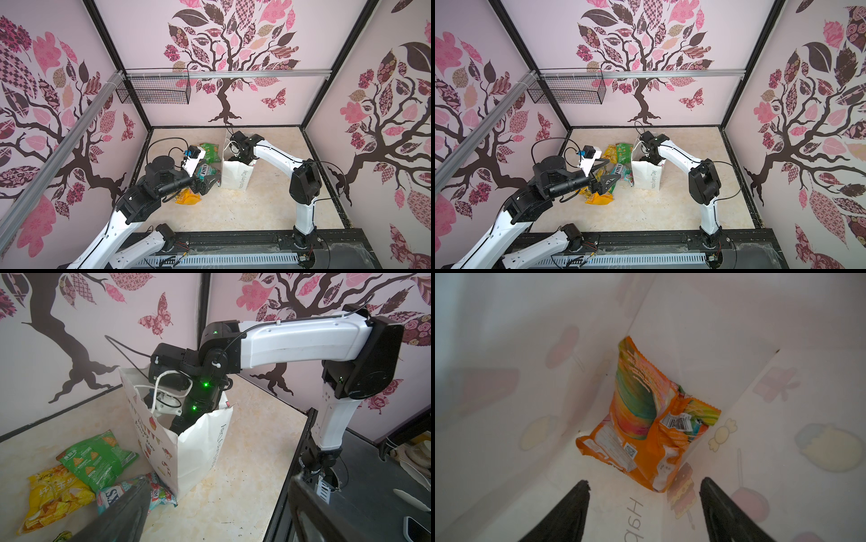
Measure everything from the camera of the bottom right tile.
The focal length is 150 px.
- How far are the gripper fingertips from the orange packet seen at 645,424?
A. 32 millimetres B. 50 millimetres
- B.
